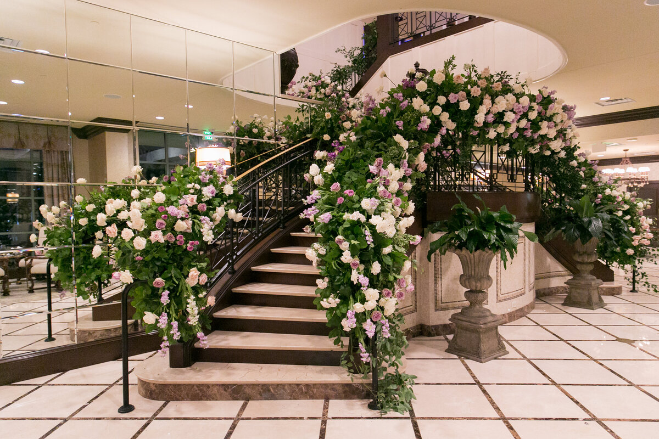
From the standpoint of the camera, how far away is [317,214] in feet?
10.2

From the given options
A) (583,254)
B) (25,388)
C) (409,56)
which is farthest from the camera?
(409,56)

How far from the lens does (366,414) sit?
2.82 meters

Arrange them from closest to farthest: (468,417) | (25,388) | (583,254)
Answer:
(468,417)
(25,388)
(583,254)

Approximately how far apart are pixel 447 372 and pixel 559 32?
4.18 metres

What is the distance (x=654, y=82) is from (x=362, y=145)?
19.2ft

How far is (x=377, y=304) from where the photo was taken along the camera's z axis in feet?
9.30

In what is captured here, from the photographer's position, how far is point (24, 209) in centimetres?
360

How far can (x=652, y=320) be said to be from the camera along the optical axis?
4.97m

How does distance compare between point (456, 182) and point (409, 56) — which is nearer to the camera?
point (456, 182)

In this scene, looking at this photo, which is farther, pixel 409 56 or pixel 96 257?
pixel 409 56

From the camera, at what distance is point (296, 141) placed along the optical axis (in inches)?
242

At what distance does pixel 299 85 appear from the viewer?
738cm

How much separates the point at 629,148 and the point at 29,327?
16.1 metres

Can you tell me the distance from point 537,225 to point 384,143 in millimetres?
3553

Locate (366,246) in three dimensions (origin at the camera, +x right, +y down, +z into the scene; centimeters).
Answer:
(26, 19, 279)

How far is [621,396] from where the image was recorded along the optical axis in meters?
3.04

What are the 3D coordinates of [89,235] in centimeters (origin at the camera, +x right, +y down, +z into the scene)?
(-241, 16, 398)

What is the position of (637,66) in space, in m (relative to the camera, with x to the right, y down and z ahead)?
(4.52, -2.25, 5.82)

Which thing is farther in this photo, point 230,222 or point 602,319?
point 602,319

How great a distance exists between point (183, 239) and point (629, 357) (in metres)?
4.22

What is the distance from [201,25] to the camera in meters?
4.79

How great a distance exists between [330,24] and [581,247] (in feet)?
14.8
